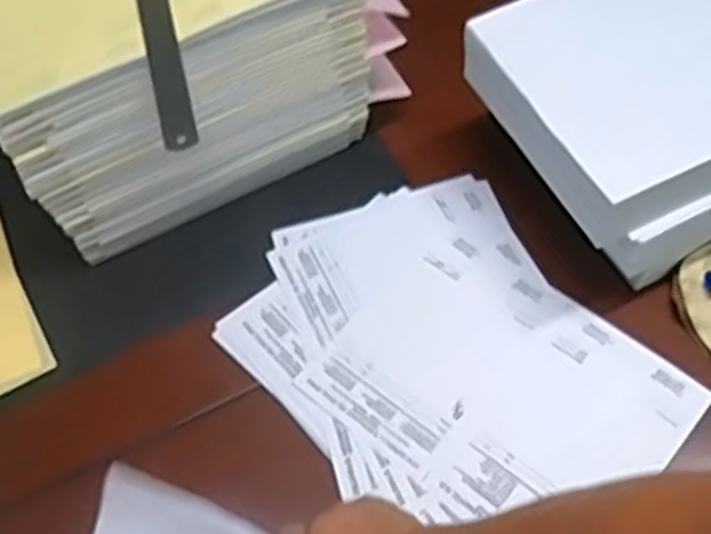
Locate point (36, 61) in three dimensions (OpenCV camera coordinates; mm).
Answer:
(-245, -158, 656)

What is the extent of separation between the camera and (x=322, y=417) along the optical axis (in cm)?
69.7

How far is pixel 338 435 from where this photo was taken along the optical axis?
0.688 m

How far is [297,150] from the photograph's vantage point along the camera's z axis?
0.818 metres

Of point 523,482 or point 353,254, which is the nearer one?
point 523,482

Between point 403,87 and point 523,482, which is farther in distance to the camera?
point 403,87

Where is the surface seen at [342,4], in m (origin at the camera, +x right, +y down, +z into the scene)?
(-0.010, -0.218, 0.708)

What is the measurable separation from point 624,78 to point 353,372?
0.357 meters

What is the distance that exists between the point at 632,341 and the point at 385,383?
0.214 m

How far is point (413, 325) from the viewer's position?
0.737 meters

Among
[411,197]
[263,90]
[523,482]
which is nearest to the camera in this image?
[523,482]

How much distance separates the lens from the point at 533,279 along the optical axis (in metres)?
0.752

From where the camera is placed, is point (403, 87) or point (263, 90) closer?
point (263, 90)

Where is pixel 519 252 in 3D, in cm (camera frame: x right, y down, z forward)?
(15.0, -1.3, 76.8)

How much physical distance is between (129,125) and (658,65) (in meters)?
0.460

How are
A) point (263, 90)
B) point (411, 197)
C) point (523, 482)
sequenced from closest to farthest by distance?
point (523, 482)
point (263, 90)
point (411, 197)

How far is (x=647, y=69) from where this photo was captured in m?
0.753

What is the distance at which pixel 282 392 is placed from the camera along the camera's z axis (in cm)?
71.3

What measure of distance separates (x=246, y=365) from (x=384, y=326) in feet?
0.410

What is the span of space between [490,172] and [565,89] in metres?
0.104

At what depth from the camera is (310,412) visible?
69.9cm

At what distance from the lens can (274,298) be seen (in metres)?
0.764

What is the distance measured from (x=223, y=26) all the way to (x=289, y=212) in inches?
12.10
